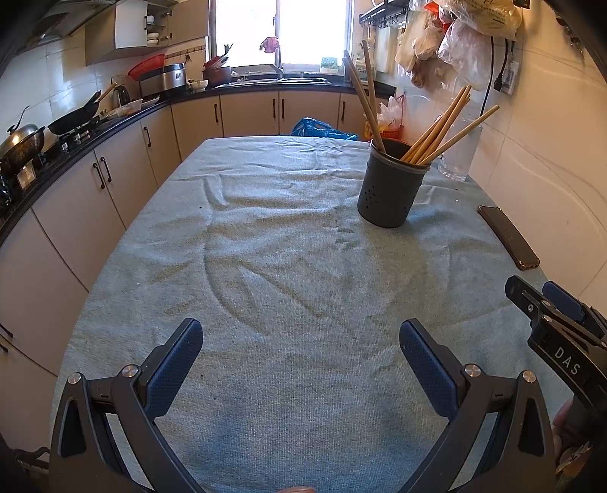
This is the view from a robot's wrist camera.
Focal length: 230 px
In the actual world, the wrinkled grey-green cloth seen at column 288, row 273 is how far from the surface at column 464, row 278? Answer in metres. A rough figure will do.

about 0.22 metres

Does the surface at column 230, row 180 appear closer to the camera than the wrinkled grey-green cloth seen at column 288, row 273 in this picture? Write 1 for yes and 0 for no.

0

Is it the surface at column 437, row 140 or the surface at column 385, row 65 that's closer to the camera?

the surface at column 437, row 140

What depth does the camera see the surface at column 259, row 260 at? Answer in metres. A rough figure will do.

about 0.25 metres

